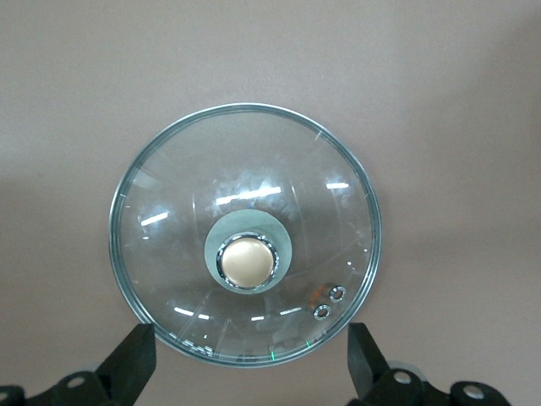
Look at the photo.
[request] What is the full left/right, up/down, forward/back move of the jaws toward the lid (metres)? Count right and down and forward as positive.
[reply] [-0.01, -0.04, 0.09]
